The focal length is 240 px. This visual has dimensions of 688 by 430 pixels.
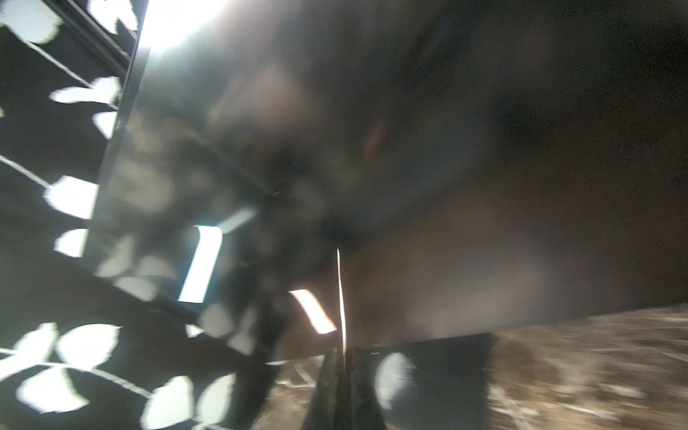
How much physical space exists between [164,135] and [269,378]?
2.311 feet

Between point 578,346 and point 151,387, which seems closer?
point 578,346

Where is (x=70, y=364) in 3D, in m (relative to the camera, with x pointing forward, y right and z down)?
(0.447, -0.502, 0.250)

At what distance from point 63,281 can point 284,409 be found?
1.701ft

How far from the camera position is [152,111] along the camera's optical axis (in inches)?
6.29

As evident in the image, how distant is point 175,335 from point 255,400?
27.4 centimetres

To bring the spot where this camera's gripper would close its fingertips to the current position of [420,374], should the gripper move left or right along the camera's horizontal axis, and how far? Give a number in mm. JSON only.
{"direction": "right", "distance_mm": 146}

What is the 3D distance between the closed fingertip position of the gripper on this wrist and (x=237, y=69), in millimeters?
141

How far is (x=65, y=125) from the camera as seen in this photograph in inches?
18.85

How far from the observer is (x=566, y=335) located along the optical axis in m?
0.355

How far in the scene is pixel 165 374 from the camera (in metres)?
0.541

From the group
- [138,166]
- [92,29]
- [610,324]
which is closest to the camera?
[138,166]

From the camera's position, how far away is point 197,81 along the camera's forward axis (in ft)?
0.451

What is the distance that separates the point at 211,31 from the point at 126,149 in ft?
0.433

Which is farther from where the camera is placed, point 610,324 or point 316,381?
point 316,381

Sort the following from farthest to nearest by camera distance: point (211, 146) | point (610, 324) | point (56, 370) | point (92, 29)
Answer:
point (92, 29), point (56, 370), point (610, 324), point (211, 146)

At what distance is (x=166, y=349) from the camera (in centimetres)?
54.9

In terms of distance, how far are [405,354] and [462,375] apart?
11.0 centimetres

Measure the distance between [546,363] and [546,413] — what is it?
6.0cm

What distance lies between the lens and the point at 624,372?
300 millimetres

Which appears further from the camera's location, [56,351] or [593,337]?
[56,351]

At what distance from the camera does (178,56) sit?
131 millimetres

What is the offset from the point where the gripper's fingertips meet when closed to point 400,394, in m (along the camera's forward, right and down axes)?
(0.347, 0.109, 0.248)

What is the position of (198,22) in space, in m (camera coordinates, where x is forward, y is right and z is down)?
(0.117, -0.069, -0.090)

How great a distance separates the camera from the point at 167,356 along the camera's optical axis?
0.549m

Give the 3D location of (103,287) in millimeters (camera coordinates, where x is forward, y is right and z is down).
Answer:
(492, -487, 129)

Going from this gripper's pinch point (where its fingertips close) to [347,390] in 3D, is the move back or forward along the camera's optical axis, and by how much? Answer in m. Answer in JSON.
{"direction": "back", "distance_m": 0.018}
